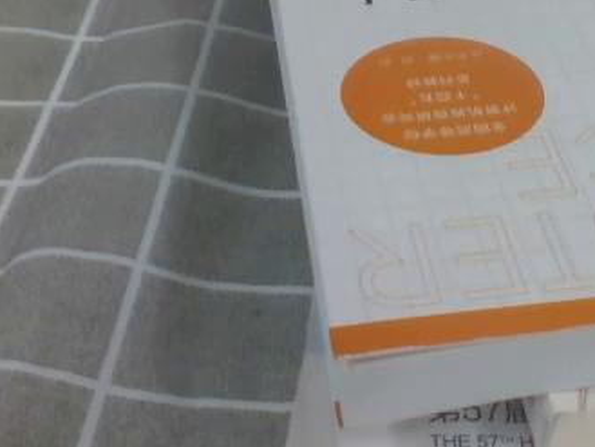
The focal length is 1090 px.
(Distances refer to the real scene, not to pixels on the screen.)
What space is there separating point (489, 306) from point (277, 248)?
0.326ft

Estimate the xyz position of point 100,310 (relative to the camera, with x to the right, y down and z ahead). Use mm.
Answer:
(-52, 23, 298)

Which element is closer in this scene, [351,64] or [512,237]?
[512,237]

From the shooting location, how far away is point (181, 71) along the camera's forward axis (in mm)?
377

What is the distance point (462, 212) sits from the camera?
244 millimetres

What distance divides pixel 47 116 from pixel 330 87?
0.413 feet

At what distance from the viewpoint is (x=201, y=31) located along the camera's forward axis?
0.395 meters

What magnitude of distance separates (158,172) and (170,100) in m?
0.036

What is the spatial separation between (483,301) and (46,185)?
6.44 inches

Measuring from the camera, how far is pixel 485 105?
0.271 metres

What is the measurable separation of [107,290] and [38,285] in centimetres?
1.8

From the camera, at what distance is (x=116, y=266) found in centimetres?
31.0

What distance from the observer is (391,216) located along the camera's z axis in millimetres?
244

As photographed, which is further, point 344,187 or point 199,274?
point 199,274

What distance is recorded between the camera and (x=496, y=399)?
23.4 cm

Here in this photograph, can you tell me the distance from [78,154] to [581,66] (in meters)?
0.156

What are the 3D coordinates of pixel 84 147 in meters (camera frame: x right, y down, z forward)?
(-0.066, -0.024, 0.347)

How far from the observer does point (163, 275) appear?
1.008ft

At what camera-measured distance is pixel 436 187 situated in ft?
0.821

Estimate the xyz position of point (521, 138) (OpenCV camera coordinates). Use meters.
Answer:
(0.054, -0.021, 0.261)

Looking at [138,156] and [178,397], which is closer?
[178,397]
